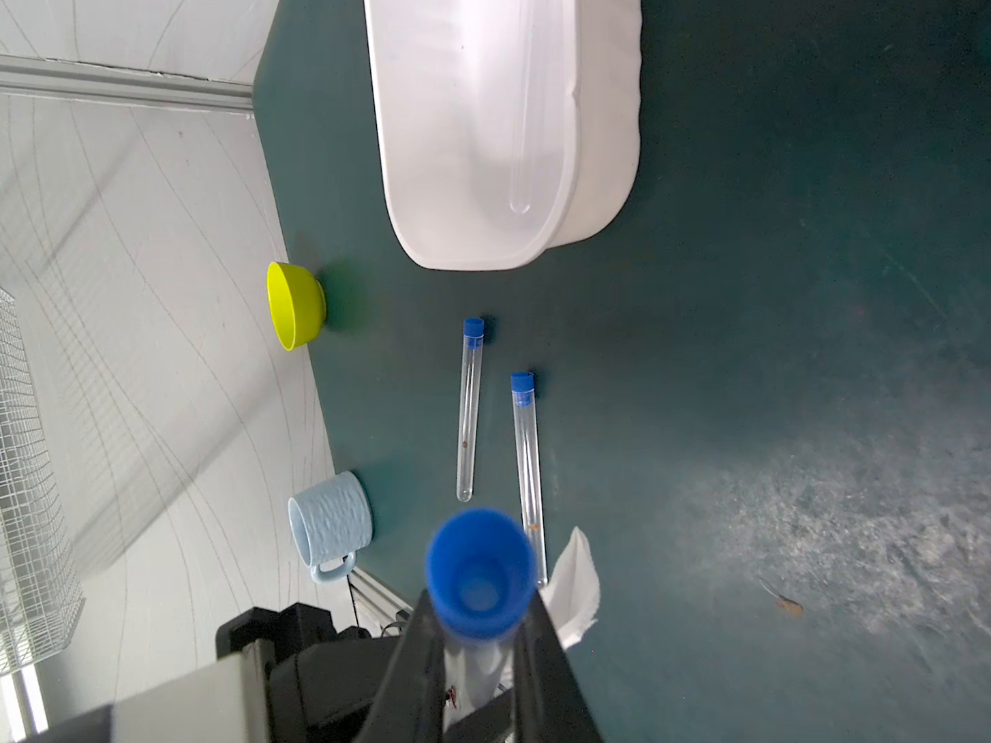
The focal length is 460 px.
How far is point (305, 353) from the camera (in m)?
0.744
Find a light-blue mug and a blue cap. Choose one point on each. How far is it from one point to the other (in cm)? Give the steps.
Light-blue mug: pixel (328, 511), depth ≈ 59.7 cm
Blue cap: pixel (478, 559), depth ≈ 7.2 cm
Gap in the image plane ≈ 24.7 cm
Depth gap = 59.7 − 7.2 = 52.5 cm
Distance = √(gap in the image plane² + depth gap²) = √(24.7² + 52.5²) = 58.0 cm
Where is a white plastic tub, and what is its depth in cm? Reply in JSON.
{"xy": [505, 94], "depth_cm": 28.9}
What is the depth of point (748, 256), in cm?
19.7
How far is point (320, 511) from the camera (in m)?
0.594
